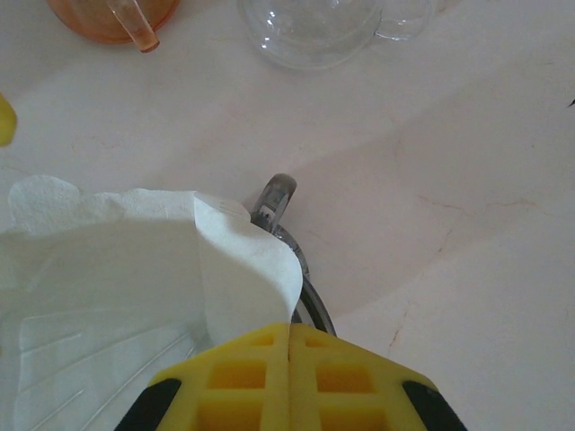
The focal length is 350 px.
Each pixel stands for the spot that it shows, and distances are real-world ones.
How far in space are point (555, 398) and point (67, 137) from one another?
1.400 feet

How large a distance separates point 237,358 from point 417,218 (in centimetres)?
23.2

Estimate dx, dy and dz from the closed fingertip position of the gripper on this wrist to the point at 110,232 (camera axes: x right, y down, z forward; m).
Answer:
(-0.049, -0.029, 0.001)

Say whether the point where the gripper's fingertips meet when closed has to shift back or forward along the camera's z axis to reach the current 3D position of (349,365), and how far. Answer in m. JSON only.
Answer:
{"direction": "back", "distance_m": 0.024}

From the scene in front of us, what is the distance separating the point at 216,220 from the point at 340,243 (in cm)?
18.7

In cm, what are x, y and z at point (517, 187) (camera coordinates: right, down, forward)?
(18.2, -2.2, 27.4)

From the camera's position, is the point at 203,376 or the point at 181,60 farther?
the point at 181,60

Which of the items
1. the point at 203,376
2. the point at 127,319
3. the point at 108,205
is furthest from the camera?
the point at 127,319

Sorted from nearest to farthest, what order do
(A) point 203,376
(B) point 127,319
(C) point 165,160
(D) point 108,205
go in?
(A) point 203,376 → (D) point 108,205 → (B) point 127,319 → (C) point 165,160

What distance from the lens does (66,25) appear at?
0.271m

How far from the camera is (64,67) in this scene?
0.886 feet

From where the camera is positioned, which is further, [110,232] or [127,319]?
[127,319]

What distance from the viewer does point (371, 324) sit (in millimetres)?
270

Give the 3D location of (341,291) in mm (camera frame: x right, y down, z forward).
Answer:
(43, 58, 270)

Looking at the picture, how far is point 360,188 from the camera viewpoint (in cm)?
27.2

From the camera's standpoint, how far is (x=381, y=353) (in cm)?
27.0

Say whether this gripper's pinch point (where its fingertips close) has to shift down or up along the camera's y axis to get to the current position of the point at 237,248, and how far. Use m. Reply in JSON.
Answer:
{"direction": "up", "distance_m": 0.025}

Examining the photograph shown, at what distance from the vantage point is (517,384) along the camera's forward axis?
0.889 feet

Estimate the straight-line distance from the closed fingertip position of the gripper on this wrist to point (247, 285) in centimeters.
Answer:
2.0

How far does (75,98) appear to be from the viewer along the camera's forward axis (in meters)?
0.270

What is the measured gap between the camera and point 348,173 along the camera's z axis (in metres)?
0.272

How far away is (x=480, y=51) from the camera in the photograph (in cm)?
27.6

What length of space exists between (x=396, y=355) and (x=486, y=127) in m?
0.191

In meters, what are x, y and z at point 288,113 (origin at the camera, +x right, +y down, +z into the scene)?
(0.002, -0.079, 0.273)

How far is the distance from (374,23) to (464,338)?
0.836ft

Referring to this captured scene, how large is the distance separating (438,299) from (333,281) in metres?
0.083

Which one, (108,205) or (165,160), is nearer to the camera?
(108,205)
